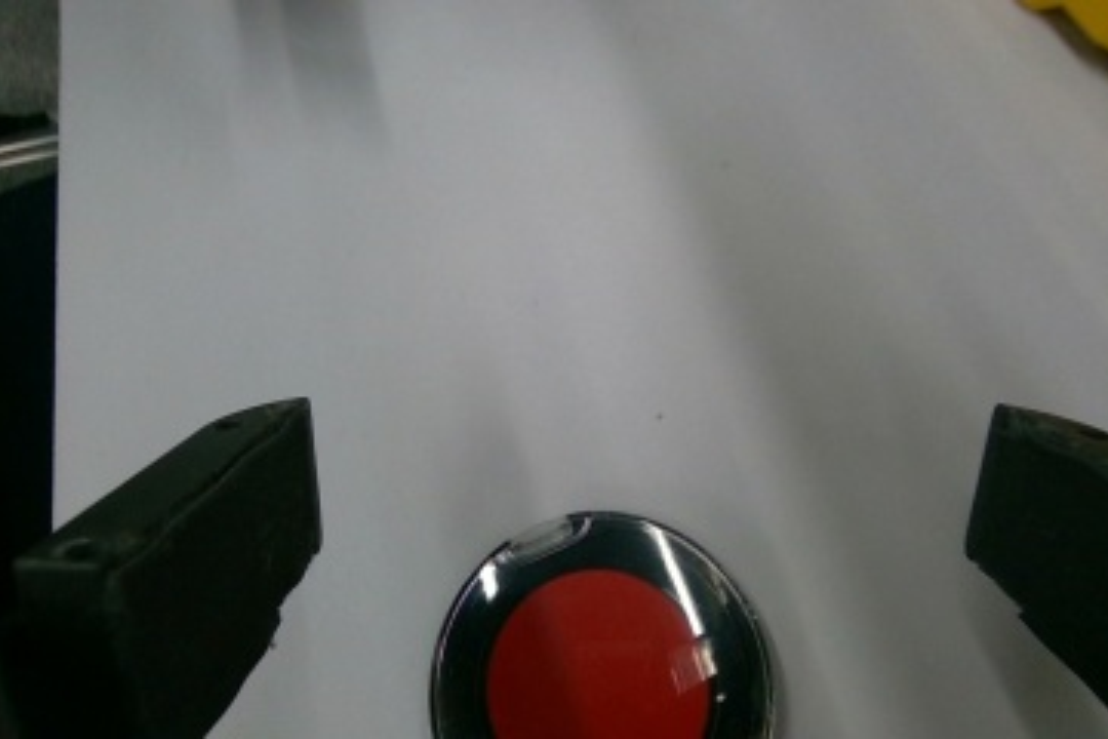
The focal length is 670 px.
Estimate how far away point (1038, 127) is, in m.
0.179
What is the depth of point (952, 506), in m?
0.138
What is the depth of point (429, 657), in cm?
12.9
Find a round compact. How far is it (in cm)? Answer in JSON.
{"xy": [604, 645], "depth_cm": 12.2}
